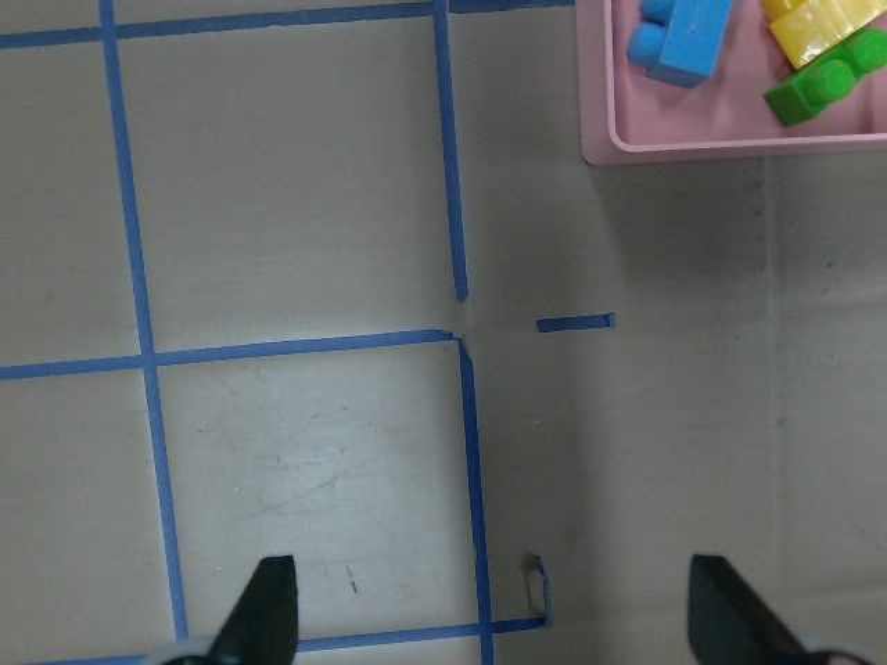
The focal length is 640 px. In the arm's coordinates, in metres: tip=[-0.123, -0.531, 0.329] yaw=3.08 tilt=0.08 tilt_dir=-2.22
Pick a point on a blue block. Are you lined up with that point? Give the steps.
Blue block: pixel (679, 35)
Going straight down, the gripper lands at: (448, 388)
Error right in the picture ~ 0.162 m
Error up in the picture ~ 0.246 m
Picture right, in the arm's axes = (cos(yaw), sin(yaw)) = (cos(3.08), sin(3.08)) = (-0.998, 0.062)
Picture up, in the arm's axes = (-sin(yaw), cos(yaw)) = (-0.062, -0.998)
Move = error right * picture right + error up * picture up = 0.162 * (-0.998, 0.062) + 0.246 * (-0.062, -0.998) = (-0.177, -0.235) m
Goal = tip + move = (-0.123, -0.531) + (-0.177, -0.235) = (-0.300, -0.766) m
Length of the move = sqrt((-0.177)**2 + (-0.235)**2) = 0.294 m
Lined up (within 0.02 m)? 0.294 >= 0.02, so no
